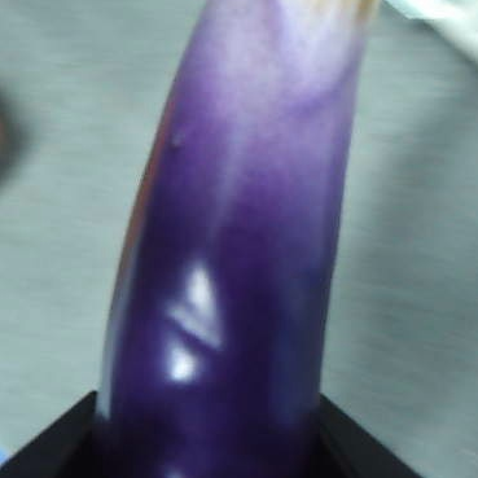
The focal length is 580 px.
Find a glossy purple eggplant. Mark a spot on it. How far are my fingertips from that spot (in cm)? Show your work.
Where the fingertips would meet: pixel (200, 406), depth ≈ 12.3 cm
Glossy purple eggplant: pixel (224, 294), depth ≈ 8.0 cm
Forward = object depth − fingertip depth = 8.0 − 12.3 = -4.3 cm
Right of the fingertips ≈ 0.3 cm
Down from the fingertips ≈ -2.6 cm
Total distance = √(forward² + right² + down²) = √((-4.3)² + 0.3² + (-2.6)²) = 5.0 cm
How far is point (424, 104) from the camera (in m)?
0.322
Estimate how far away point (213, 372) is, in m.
0.078
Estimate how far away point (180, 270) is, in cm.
8.1
